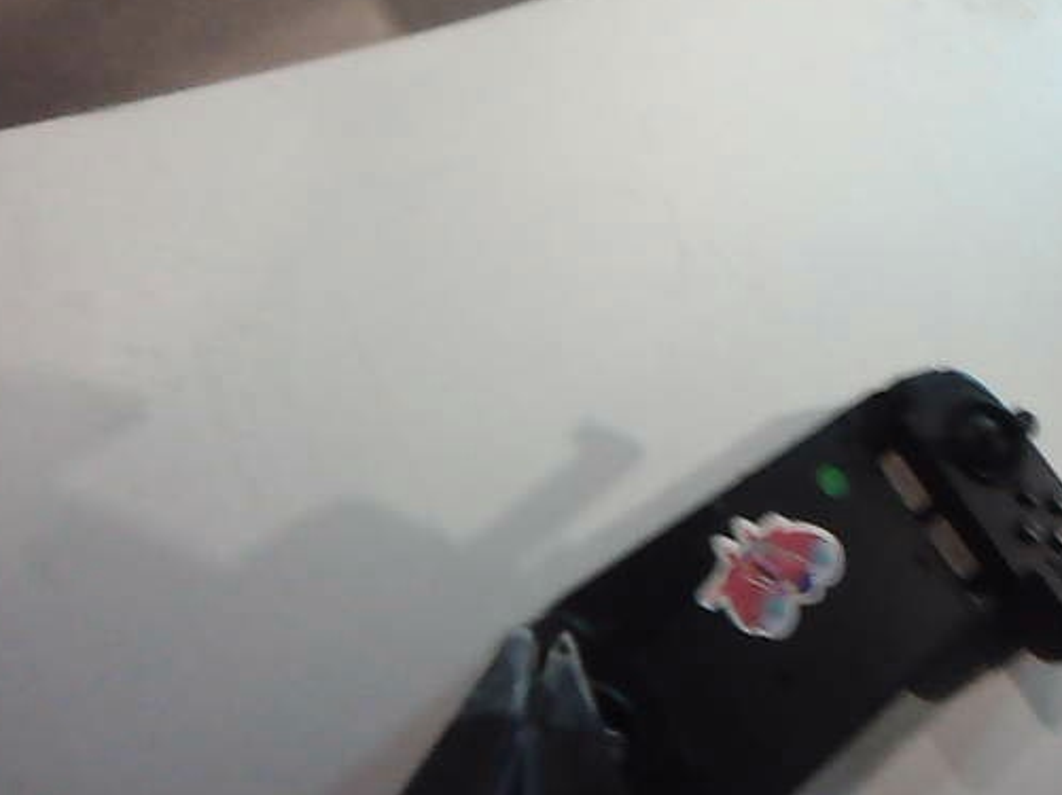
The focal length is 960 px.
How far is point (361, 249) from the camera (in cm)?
33.0
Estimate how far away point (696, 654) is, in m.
0.28
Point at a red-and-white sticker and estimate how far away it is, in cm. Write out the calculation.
Pixel: (779, 564)
Edges: (754, 635), (788, 519)
Span in the image = sqrt((788 - 754)^2 + (635 - 519)^2) = 121 px
True span ≈ 3.8 cm
Depth = focal length * true span / span in the image = 960 * 3.8 / 121 = 30.1 cm
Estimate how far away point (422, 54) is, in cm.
37.6
